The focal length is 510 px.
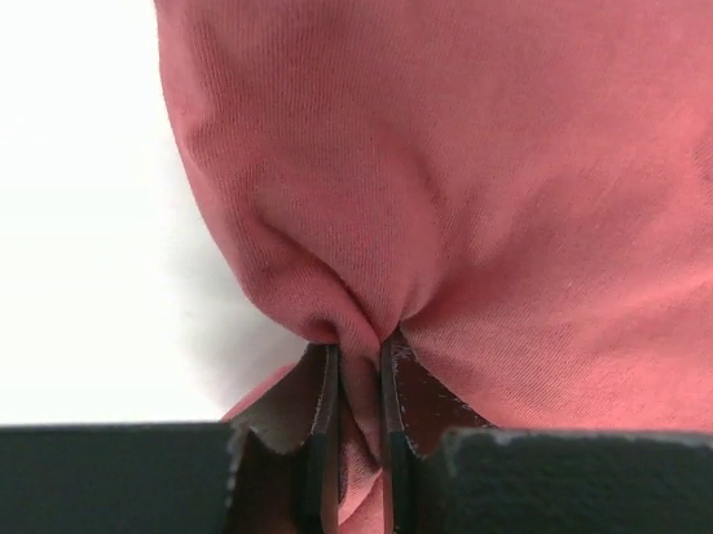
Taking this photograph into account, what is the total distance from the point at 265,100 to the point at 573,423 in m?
0.121

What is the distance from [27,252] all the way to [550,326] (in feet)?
0.573

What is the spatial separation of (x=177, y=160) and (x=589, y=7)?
11.7cm

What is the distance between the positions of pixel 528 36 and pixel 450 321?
0.232ft

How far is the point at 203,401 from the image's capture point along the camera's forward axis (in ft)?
0.622

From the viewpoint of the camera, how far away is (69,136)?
15.8 cm

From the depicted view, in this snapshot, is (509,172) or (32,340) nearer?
(509,172)

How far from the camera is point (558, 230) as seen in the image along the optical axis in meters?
0.129

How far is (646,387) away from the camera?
5.58 inches

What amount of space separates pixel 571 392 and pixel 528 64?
0.088m

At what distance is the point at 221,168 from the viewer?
11.0 cm

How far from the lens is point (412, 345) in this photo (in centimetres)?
13.5

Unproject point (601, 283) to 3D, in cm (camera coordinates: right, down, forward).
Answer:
(6.4, 0.4, 13.2)

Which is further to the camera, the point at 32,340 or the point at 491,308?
the point at 32,340

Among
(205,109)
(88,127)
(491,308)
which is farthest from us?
(88,127)

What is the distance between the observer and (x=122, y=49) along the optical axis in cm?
14.5

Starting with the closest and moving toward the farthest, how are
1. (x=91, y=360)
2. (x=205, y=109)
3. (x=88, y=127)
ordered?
1. (x=205, y=109)
2. (x=88, y=127)
3. (x=91, y=360)

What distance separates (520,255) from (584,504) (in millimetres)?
106

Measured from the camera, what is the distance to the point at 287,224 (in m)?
0.114

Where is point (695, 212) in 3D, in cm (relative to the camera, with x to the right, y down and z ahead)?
(8.6, -1.4, 12.7)

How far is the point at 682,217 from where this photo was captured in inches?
5.01

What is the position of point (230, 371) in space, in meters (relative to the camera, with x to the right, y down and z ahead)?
(-0.046, 0.038, 0.182)

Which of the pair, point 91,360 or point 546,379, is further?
point 91,360
